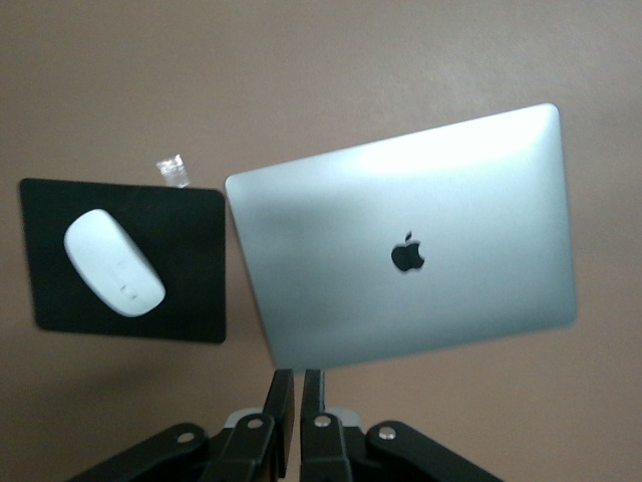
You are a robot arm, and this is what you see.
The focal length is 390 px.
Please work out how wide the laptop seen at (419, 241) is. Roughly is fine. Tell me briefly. roughly 21 centimeters
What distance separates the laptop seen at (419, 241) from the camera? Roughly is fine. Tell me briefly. Roughly 37 centimeters from the viewpoint.
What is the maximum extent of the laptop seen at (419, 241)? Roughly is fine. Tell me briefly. That's around 30 centimeters.
